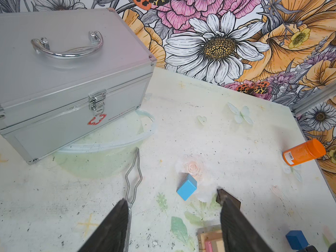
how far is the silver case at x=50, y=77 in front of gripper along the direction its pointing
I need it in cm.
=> 15.9 centimeters
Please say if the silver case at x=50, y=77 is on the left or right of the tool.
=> left
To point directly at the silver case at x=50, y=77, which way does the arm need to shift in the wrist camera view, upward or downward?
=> up
